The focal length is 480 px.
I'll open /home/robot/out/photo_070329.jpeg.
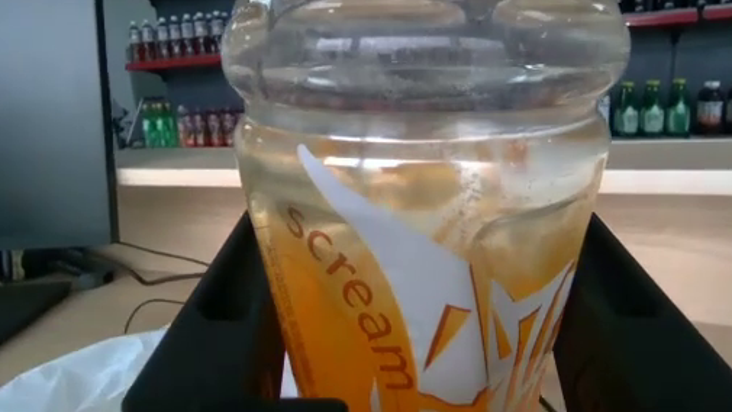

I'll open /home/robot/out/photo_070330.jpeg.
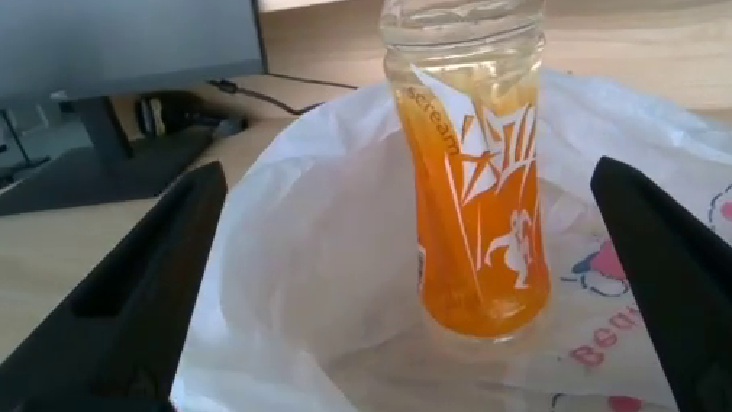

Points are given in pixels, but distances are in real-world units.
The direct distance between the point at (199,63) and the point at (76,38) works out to 0.157 m.
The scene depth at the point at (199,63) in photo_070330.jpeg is 0.516 m.
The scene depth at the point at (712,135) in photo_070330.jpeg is 0.249 m.
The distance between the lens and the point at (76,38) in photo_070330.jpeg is 0.542 m.
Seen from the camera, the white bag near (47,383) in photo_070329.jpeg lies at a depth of 0.201 m.
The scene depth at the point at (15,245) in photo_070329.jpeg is 0.524 m.
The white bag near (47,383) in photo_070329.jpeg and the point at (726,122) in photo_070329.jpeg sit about 1.939 m from each other.
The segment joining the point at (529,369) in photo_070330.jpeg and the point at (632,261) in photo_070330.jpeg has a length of 0.148 m.
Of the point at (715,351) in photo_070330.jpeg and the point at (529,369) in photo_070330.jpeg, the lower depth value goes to the point at (715,351) in photo_070330.jpeg.
